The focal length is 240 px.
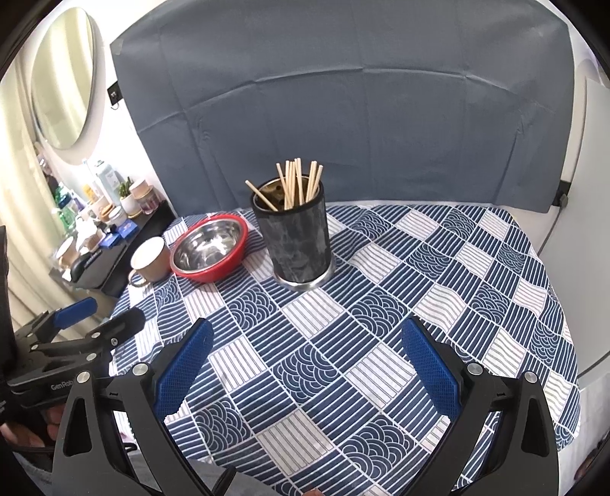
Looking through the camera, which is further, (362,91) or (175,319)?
(175,319)

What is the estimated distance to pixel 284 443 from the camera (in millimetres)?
230

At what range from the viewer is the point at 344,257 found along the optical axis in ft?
1.442

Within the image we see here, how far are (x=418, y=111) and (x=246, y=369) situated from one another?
549mm

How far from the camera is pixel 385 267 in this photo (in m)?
0.406

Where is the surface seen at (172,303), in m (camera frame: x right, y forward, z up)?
(-0.271, 0.422, -0.101)

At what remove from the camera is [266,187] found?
1.192ft

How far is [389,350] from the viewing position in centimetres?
30.0

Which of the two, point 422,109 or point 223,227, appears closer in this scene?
point 422,109

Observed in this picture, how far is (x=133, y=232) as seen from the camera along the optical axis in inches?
20.98

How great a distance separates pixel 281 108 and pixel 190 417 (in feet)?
1.872

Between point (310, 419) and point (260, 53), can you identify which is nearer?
point (310, 419)

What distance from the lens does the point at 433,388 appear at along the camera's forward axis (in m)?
0.075

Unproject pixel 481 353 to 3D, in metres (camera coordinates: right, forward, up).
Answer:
(0.267, 0.255, -0.149)

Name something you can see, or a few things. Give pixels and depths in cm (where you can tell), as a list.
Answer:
- oval mirror [67, 76]
- navy-and-white patterned cloth [457, 267]: 36.7 cm

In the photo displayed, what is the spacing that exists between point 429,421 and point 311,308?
25.3cm

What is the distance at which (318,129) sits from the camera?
430 mm

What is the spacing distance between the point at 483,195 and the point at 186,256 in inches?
28.45
